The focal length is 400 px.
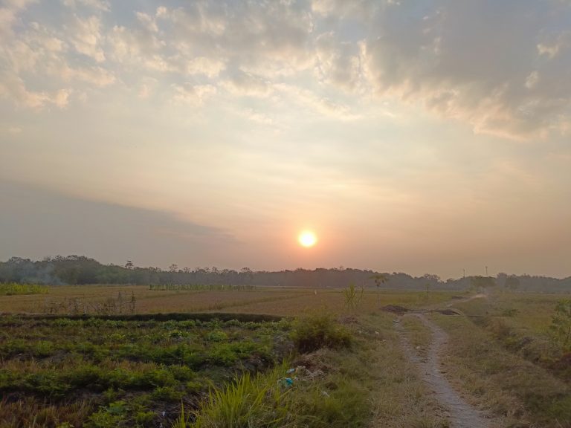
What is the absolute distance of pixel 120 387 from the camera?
8.36 m

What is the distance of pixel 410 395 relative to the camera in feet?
32.0

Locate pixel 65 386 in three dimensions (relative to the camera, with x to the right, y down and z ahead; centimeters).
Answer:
(-447, 349, 806)

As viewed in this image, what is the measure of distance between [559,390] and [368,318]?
65.5ft

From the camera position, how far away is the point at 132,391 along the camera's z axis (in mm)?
8266

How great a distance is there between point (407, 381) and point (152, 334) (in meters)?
13.2

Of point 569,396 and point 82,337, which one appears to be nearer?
point 569,396

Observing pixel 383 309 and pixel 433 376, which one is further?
pixel 383 309

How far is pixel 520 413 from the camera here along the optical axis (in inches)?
339

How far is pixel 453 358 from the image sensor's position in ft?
50.6

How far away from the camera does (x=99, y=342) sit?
55.2 ft

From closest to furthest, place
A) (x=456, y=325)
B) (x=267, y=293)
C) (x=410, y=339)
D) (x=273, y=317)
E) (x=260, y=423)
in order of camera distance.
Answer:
(x=260, y=423), (x=410, y=339), (x=456, y=325), (x=273, y=317), (x=267, y=293)

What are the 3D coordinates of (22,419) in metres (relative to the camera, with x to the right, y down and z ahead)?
(-4.26, 3.33, 6.45)

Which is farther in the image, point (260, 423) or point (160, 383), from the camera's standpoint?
point (160, 383)

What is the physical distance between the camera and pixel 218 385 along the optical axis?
970 cm

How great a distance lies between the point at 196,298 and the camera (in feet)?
192

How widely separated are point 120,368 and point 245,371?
3498 mm

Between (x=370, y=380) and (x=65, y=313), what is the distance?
102 feet

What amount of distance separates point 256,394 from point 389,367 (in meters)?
7.84

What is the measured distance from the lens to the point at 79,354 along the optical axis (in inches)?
495

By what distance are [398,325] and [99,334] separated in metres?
19.7

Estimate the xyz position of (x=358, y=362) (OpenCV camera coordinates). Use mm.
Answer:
(2438, 4962, 13242)

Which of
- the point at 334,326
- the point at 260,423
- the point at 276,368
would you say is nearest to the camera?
the point at 260,423
